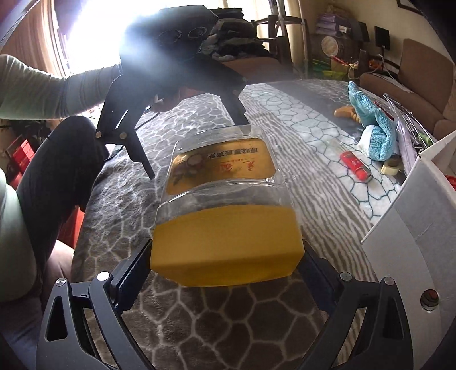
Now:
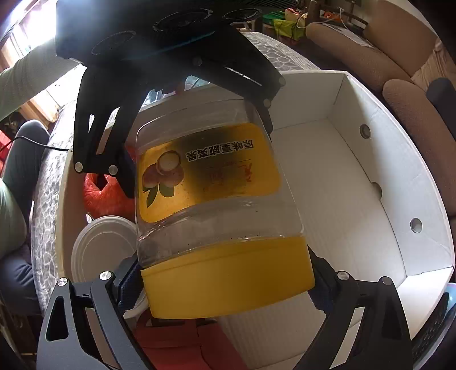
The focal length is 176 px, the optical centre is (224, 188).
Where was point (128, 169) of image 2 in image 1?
moved
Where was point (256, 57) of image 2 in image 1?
moved
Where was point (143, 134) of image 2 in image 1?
moved
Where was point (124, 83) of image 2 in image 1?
moved
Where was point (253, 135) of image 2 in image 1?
moved
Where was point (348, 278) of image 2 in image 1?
on the gripper
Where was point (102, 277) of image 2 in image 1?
on the gripper
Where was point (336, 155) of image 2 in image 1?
out of view
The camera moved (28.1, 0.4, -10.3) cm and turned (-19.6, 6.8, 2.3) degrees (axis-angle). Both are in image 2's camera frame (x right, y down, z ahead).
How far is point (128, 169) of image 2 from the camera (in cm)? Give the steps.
Match in image 1: it moved, so can't triangulate
Depth ≈ 10.8 cm
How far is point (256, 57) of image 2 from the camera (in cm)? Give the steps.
Match in image 1: it moved, so can't triangulate
Depth ≈ 10.7 cm
